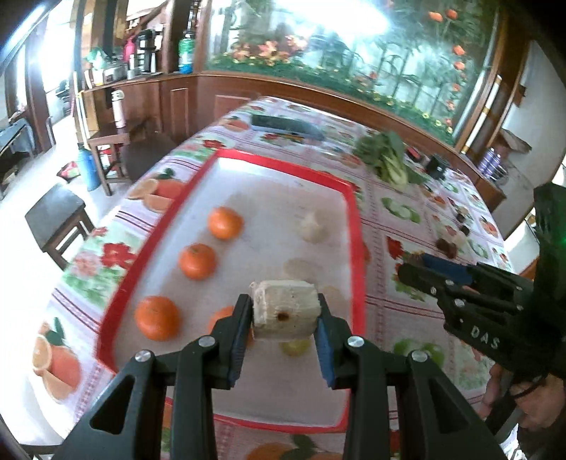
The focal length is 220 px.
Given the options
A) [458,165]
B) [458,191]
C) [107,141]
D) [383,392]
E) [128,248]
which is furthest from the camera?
[458,165]

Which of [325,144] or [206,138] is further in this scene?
[325,144]

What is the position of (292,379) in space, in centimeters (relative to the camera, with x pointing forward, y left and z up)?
(15.0, -0.9, -10.9)

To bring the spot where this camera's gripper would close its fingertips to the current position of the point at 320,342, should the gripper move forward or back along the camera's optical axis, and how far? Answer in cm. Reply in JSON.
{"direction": "back", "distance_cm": 4.2}

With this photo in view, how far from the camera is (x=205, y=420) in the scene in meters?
0.042

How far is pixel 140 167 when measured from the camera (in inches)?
28.85

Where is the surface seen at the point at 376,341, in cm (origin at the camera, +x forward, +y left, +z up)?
(18.5, -9.6, -9.7)

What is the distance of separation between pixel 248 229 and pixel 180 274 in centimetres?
8.8

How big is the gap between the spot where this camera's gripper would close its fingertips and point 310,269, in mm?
72

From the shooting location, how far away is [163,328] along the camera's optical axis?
13.4 cm

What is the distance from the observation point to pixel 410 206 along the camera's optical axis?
34.5 centimetres

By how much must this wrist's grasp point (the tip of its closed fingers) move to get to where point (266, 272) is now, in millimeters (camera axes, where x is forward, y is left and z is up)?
(77, 13, 7)

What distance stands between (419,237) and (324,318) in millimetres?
290

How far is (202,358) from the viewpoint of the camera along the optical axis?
0.066 meters

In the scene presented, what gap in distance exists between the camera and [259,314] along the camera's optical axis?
101 mm

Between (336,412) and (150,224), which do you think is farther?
(150,224)

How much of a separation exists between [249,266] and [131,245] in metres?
0.130

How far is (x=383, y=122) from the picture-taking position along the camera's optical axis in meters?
1.036

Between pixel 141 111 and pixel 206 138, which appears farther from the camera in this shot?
pixel 141 111

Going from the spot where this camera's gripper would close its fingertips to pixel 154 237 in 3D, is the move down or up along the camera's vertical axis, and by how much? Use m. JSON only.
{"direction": "up", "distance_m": 0.041}

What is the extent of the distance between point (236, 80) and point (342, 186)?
1162mm

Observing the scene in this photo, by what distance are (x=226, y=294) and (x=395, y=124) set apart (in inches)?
53.28

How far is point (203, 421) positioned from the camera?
1.62 inches

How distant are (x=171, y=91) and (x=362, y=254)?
1413 millimetres

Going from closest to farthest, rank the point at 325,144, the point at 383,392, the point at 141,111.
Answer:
the point at 383,392 < the point at 325,144 < the point at 141,111

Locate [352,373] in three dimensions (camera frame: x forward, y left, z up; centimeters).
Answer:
(6.5, -2.6, -4.6)

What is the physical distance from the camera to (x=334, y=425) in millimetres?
127
